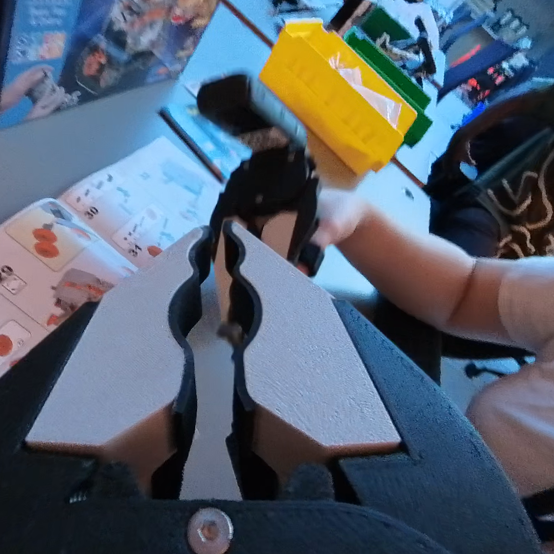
Can you measure the yellow bin at pixel column 334, row 96 to the surface at column 207, row 238? Answer in a sentence.
The surface at column 207, row 238 lies at a distance from the yellow bin at pixel column 334, row 96 of about 0.642 m.
Can you measure the surface at column 346, row 52 to the surface at column 39, row 185? Answer in a sentence.
The surface at column 39, row 185 lies at a distance from the surface at column 346, row 52 of about 0.711 m.
Can you measure the surface at column 280, row 308 to the surface at column 61, row 122? Answer in a sentence.
The surface at column 61, row 122 lies at a distance from the surface at column 280, row 308 of about 0.374 m.
Can you measure the surface at column 250, row 545 to the surface at column 91, row 383? Answer in a sentence.
The surface at column 91, row 383 lies at a distance from the surface at column 250, row 545 of about 0.041 m.
What's the distance to the surface at column 346, row 52 from the camera position? Answer in a sentence.
The photo places the surface at column 346, row 52 at a depth of 0.800 m.
Compute the depth of the surface at column 91, row 383 in camera coordinates. Answer in a sentence.
From the lens, the surface at column 91, row 383 is about 0.071 m away.
